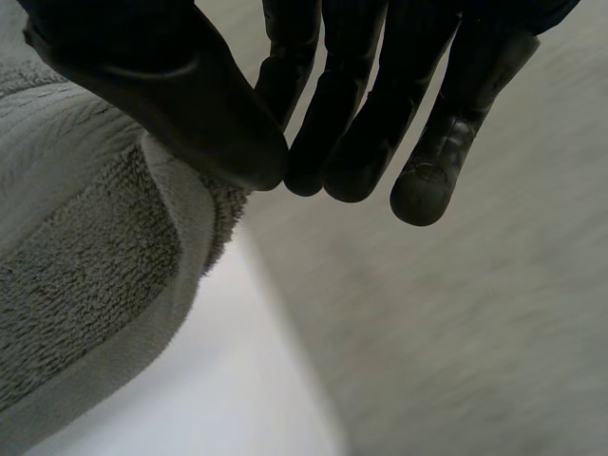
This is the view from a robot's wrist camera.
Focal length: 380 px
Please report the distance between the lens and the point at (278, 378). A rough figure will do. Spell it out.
fifty-six centimetres
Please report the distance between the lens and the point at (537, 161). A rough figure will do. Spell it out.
forty-nine centimetres
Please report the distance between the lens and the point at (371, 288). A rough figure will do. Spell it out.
fifty-eight centimetres
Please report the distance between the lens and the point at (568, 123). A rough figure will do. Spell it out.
forty-seven centimetres
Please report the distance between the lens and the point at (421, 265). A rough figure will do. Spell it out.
fifty-five centimetres
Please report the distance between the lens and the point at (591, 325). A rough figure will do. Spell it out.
forty-eight centimetres
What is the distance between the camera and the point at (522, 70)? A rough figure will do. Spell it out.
forty-nine centimetres
